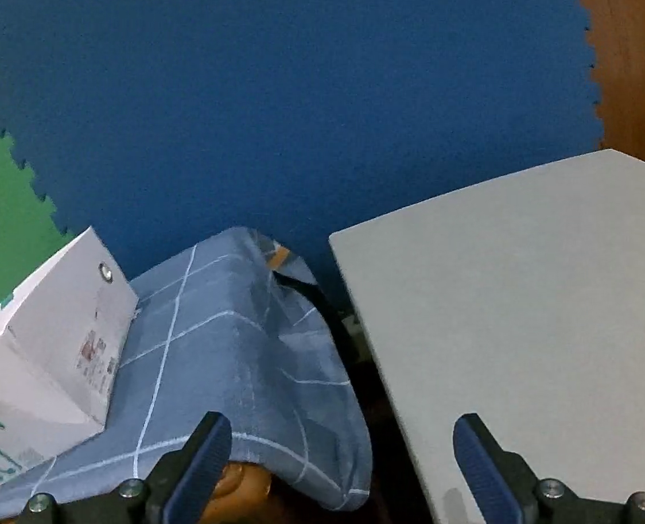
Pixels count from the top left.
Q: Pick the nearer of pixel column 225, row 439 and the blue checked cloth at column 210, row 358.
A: Pixel column 225, row 439.
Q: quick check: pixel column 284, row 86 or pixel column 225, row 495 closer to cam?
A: Pixel column 225, row 495.
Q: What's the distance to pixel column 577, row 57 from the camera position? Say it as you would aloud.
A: Forty-three centimetres.
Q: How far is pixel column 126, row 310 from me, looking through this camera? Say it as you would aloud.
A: Thirty-six centimetres.
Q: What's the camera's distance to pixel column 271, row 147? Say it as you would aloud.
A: Forty-eight centimetres.
